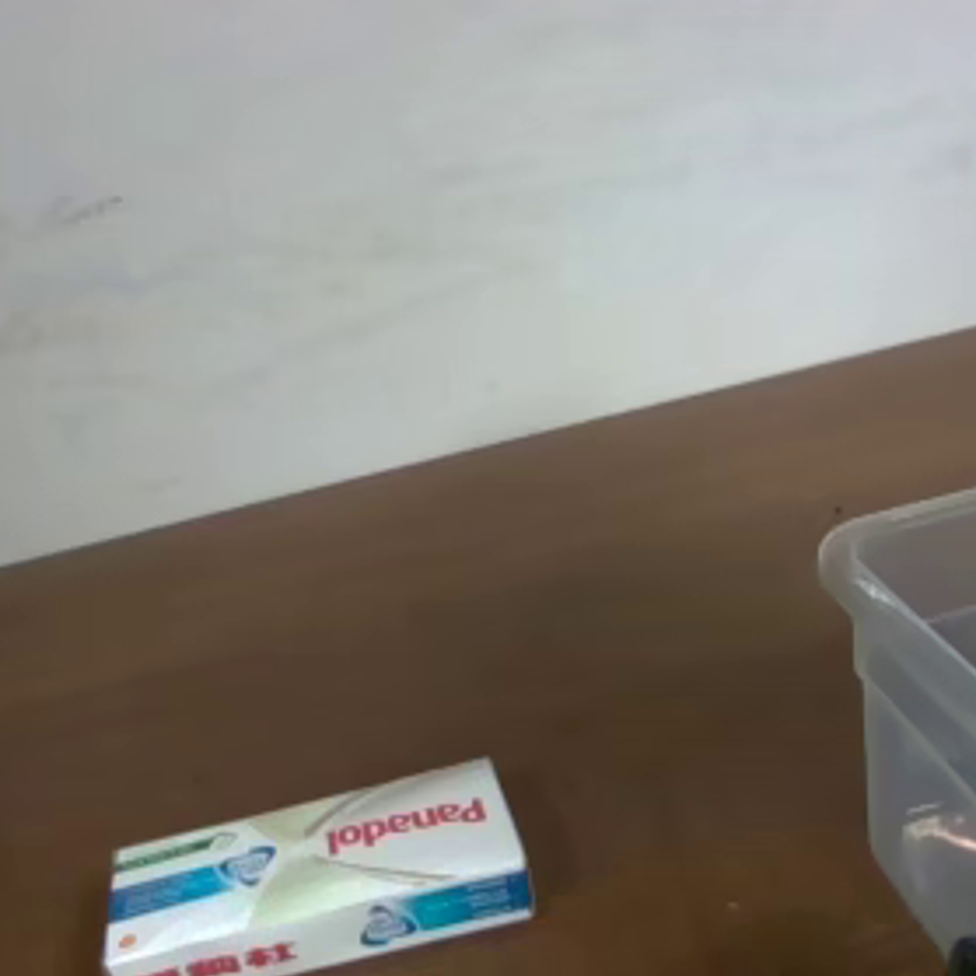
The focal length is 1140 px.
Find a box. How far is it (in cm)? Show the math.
Location: (362, 876)
Endpoints: (105, 939), (516, 836)
Size in pixels = √((516 − 105)² + (939 − 836)²) = 424 px
Real size ≈ 12.2 cm
Depth = focal length × real size / size in pixels = 1140 × 12.2 / 424 = 32.8 cm
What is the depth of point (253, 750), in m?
0.44
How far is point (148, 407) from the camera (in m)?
0.61
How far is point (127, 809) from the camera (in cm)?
42.0
